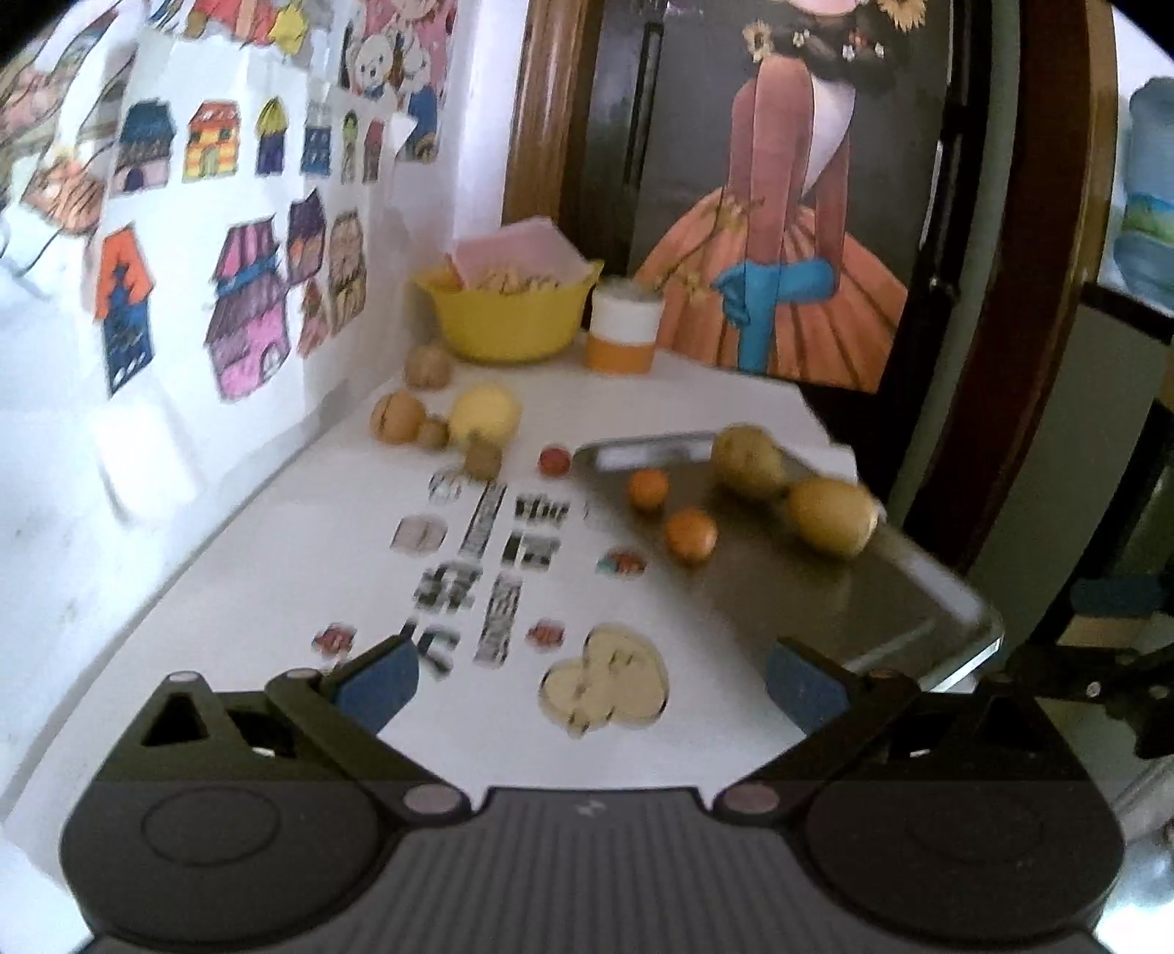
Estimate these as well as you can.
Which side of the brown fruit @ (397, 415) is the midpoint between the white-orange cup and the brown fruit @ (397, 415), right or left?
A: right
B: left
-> A
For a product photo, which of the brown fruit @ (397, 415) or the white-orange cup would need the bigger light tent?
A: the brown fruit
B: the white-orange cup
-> B
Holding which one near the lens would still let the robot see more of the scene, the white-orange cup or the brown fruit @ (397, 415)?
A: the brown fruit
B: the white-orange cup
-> A
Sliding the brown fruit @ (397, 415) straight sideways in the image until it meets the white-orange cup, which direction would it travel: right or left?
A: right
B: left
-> A
